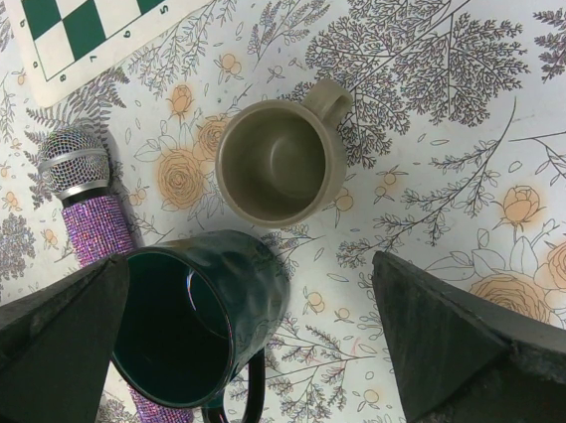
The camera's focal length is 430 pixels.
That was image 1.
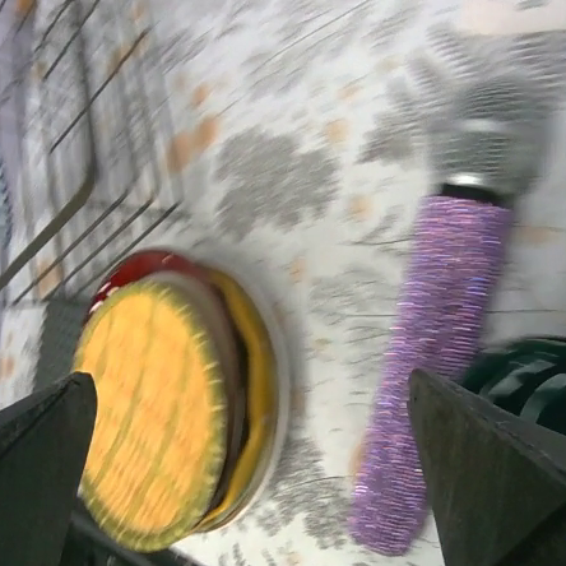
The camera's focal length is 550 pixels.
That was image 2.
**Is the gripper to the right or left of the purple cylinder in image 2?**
Left

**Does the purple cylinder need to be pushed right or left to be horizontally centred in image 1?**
Right

